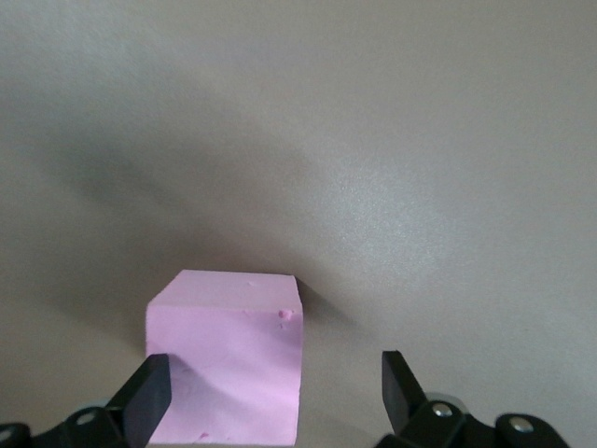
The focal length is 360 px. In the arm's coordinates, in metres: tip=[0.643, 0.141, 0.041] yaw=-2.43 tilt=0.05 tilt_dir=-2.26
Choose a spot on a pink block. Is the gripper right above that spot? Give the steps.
Pink block: at (229, 327)
Going straight down, the gripper lands at: (277, 356)
Offset right in the picture ≈ -0.019 m
Offset up in the picture ≈ 0.021 m
Picture right, in the arm's axes = (cos(yaw), sin(yaw)) = (cos(-2.43), sin(-2.43)) = (-0.757, -0.653)
Picture up, in the arm's axes = (-sin(yaw), cos(yaw)) = (0.653, -0.757)
Move = offset right × picture right + offset up × picture up = -0.019 × (-0.757, -0.653) + 0.021 × (0.653, -0.757) = (0.028, -0.003) m
New position = tip + move = (0.643, 0.141) + (0.028, -0.003) = (0.671, 0.138) m
Distance to move = √(0.028² + (-0.003)²) = 0.028 m
Lined up (within 0.02 m)? 0.028 ≥ 0.02, so no
